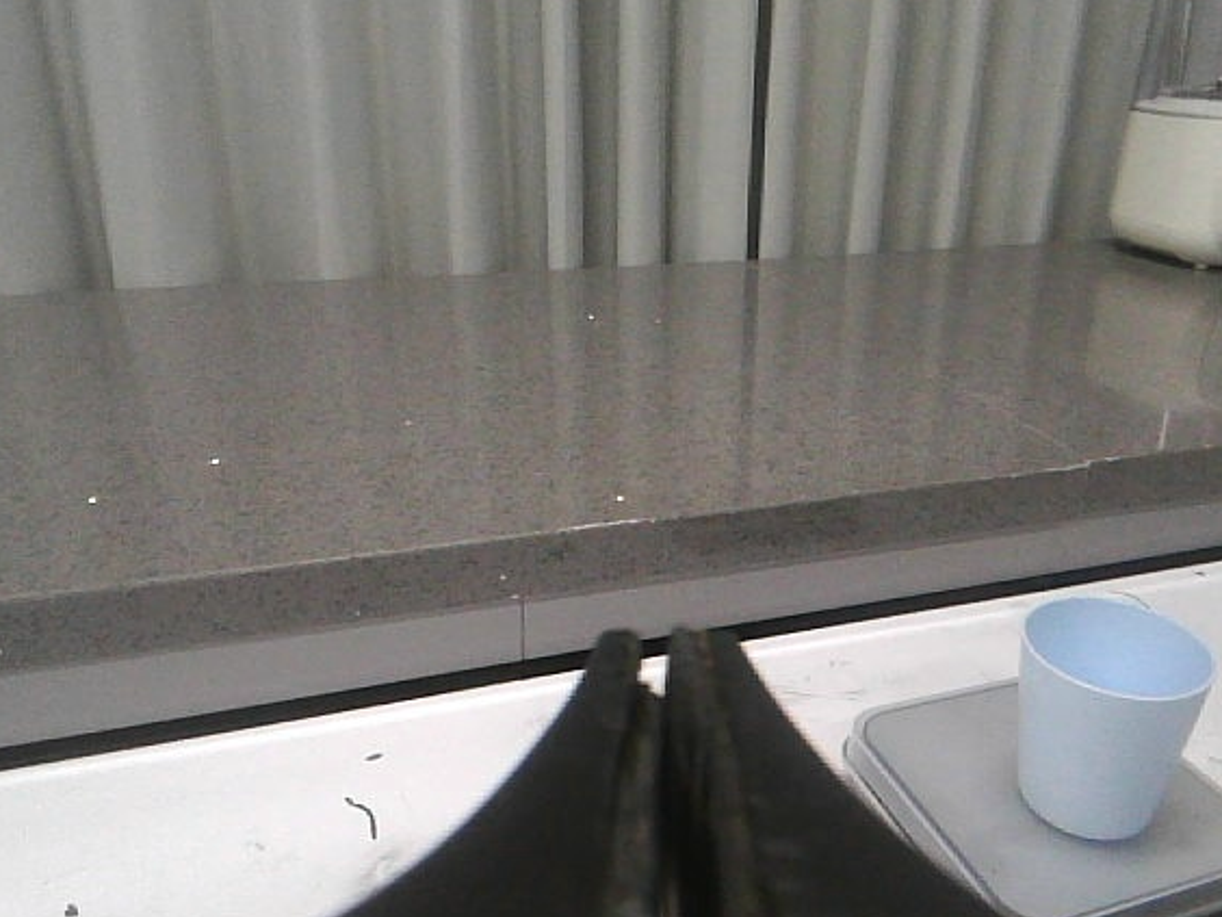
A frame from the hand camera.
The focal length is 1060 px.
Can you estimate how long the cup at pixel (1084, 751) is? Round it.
4 inches

